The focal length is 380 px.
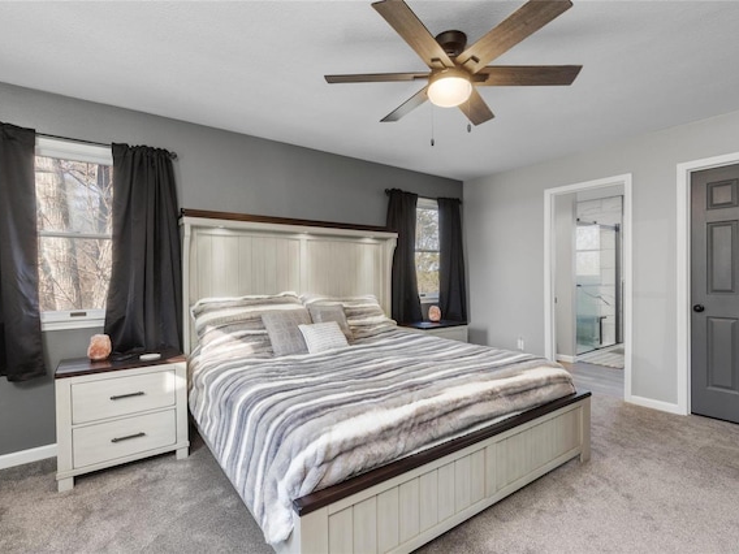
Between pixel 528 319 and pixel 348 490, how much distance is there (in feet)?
12.3

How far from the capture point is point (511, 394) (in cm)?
208

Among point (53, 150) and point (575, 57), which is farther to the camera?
point (53, 150)

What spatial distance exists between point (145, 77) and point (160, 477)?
2559mm

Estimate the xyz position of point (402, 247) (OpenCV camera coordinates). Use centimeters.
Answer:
(39, -35, 451)

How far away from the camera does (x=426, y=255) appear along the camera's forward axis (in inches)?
196

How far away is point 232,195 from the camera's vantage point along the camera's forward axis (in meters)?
3.44

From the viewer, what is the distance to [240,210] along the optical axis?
3.48 m

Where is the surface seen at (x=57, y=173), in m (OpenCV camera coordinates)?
(-2.27, -0.75, 2.83)

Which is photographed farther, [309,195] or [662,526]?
[309,195]

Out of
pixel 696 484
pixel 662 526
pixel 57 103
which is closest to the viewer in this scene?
pixel 662 526

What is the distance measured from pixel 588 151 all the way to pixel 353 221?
2.58m

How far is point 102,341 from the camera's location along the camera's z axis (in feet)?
8.70

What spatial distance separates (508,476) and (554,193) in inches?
131

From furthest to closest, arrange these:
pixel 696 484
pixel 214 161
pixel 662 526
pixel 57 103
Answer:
pixel 214 161 > pixel 57 103 > pixel 696 484 > pixel 662 526

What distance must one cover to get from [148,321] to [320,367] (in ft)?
4.92

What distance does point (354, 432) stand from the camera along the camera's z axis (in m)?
1.53

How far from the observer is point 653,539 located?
178cm

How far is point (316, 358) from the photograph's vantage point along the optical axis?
263 centimetres

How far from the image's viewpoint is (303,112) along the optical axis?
304 centimetres

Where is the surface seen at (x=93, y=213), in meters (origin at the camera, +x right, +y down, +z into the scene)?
(-2.10, -0.48, 2.95)

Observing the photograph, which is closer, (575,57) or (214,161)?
(575,57)

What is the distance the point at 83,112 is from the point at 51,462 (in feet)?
8.15
